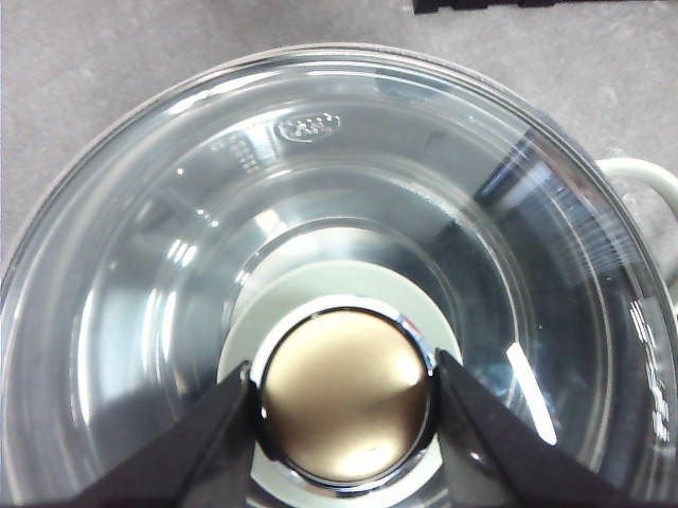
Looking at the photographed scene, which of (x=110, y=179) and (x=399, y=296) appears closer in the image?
(x=399, y=296)

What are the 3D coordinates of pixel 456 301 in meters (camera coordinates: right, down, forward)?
(0.061, 0.028, 0.284)

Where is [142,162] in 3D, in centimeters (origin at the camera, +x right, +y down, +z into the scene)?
(-7.9, -3.4, 18.1)

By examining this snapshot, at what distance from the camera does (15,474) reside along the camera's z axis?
0.164m

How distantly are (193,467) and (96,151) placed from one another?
0.132 metres

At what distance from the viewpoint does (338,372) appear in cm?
11.5

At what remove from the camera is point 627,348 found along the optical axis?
7.38 inches

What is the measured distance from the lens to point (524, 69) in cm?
33.2

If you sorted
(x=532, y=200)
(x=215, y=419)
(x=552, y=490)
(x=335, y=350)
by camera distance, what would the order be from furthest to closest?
(x=532, y=200) → (x=335, y=350) → (x=215, y=419) → (x=552, y=490)

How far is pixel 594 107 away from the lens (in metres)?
0.330

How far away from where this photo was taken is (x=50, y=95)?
1.062ft

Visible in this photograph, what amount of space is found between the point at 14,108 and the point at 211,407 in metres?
0.325

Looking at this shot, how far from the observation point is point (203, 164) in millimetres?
196

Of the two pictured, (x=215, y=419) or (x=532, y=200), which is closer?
(x=215, y=419)

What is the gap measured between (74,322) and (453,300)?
194 millimetres

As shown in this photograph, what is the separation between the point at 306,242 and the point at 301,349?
0.439 feet

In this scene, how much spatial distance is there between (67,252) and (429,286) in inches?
7.20

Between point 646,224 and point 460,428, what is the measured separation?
28.8 centimetres

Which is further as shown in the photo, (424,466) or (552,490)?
(424,466)

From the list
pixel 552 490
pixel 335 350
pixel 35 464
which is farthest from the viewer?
pixel 35 464

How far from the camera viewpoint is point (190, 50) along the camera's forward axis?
329mm

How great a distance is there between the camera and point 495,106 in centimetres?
18.1

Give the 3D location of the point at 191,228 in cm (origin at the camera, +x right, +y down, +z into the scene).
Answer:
(-7.4, -1.2, 22.1)
